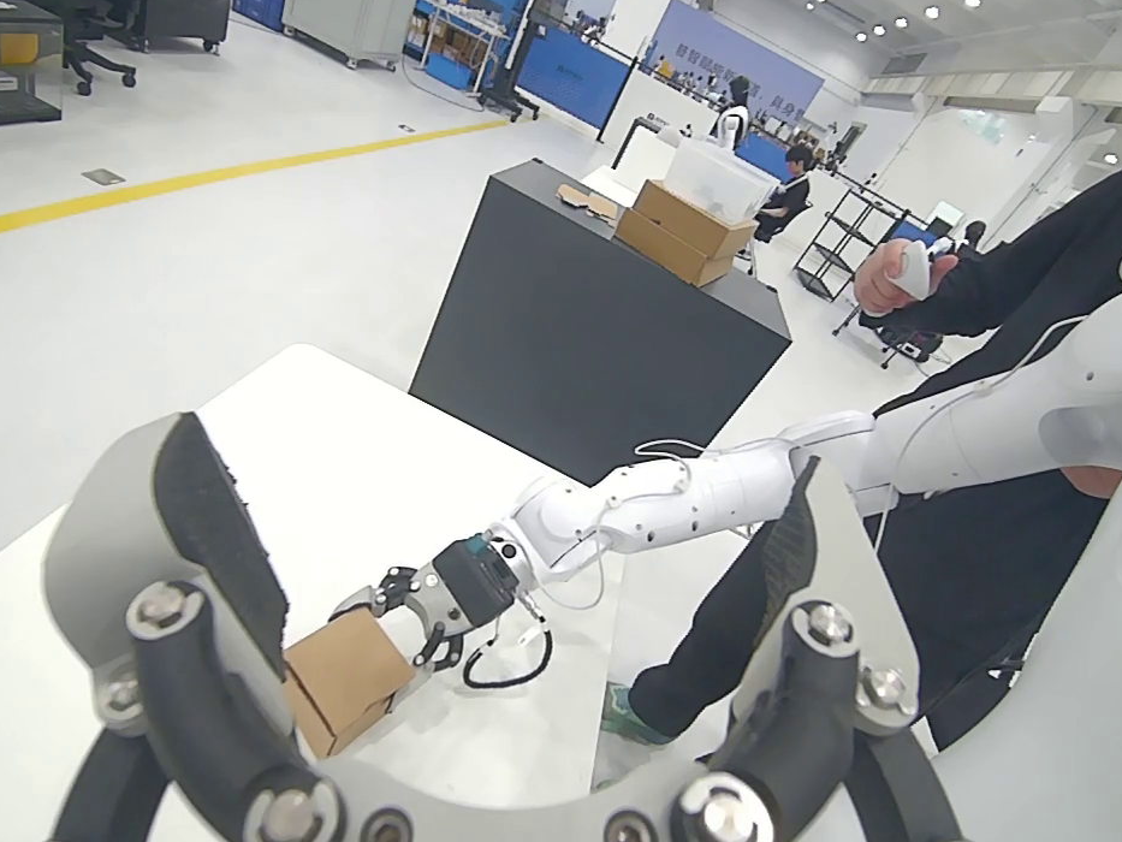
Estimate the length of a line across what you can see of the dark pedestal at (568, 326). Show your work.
Actual span ≈ 70.4 cm
Endpoints: (456, 267), (732, 412)
Span in pixels = √((732 - 456)² + (412 - 267)²) = 312 px
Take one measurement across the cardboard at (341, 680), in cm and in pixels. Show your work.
Actual span ≈ 8.7 cm
Endpoints: (309, 635), (372, 723)
Span in pixels = √((372 - 309)² + (723 - 635)²) = 108 px
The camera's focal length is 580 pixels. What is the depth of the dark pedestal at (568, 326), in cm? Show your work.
Depth = focal length × actual span / span in pixels = 580 × 70.4 / 312 = 130.9 cm
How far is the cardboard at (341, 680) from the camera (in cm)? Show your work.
Depth = focal length × actual span / span in pixels = 580 × 8.7 / 108 = 46.7 cm
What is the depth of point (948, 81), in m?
5.97
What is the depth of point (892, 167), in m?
6.26
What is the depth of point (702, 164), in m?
1.12
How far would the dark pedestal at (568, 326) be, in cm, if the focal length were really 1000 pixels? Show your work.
Depth = focal length × actual span / span in pixels = 1000 × 70.4 / 312 = 225.6 cm
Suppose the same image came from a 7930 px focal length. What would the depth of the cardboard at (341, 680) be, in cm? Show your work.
Depth = focal length × actual span / span in pixels = 7930 × 8.7 / 108 = 638.8 cm
